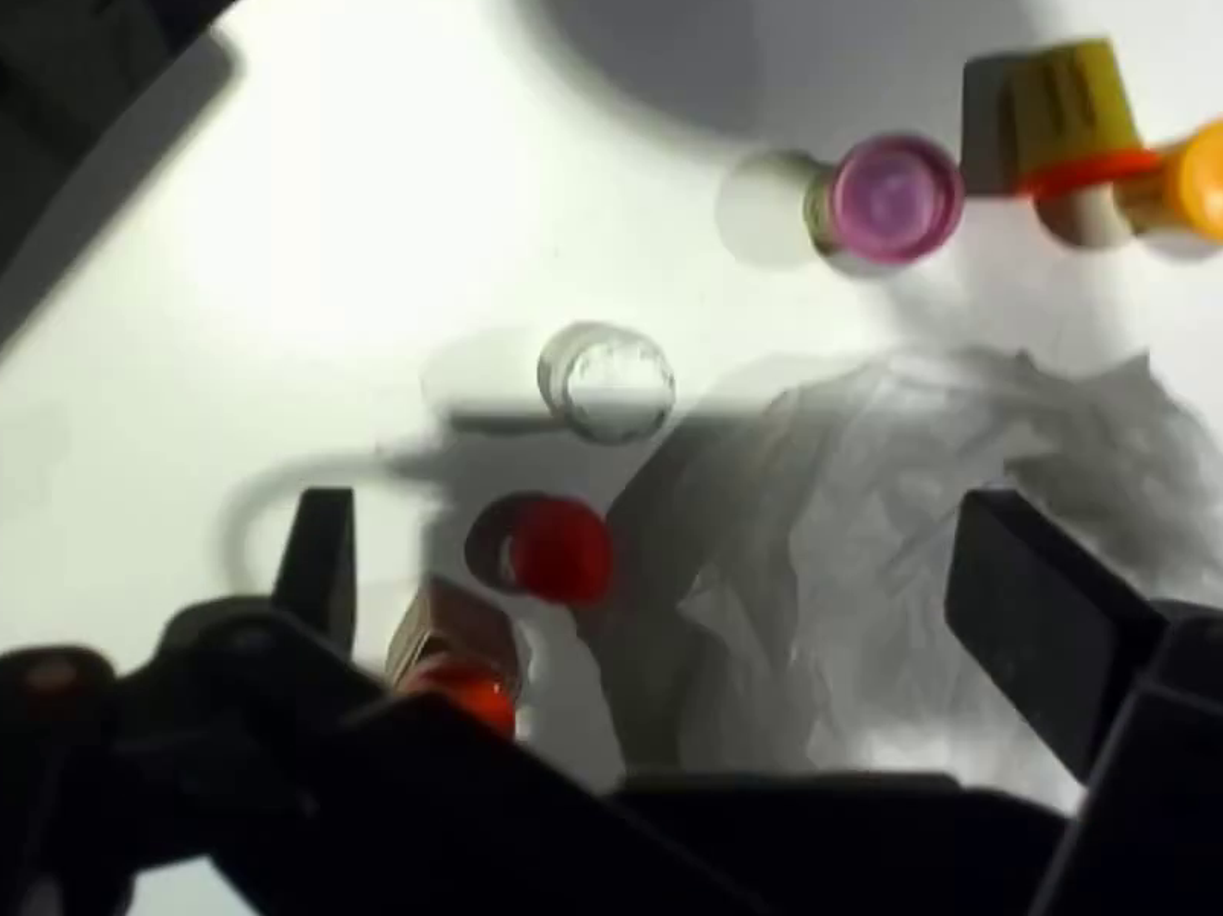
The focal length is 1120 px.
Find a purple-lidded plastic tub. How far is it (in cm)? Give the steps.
Location: (886, 204)
Opposite edges: (820, 179), (960, 216)
Apparent size = sqrt((960 - 820)**2 + (216 - 179)**2) = 145 px
Real size ~ 5.4 cm
Distance from the camera = focal length * real size / apparent size = 1120 * 5.4 / 145 = 41.7 cm
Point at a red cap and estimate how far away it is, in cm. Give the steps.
Location: (560, 540)
Opposite edges: (507, 550), (610, 550)
Apparent size = 610 - 507 = 103 px
Real size ~ 4.4 cm
Distance from the camera = focal length * real size / apparent size = 1120 * 4.4 / 103 = 47.8 cm
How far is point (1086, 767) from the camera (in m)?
0.130
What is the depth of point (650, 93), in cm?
47.8
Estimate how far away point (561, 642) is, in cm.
50.2
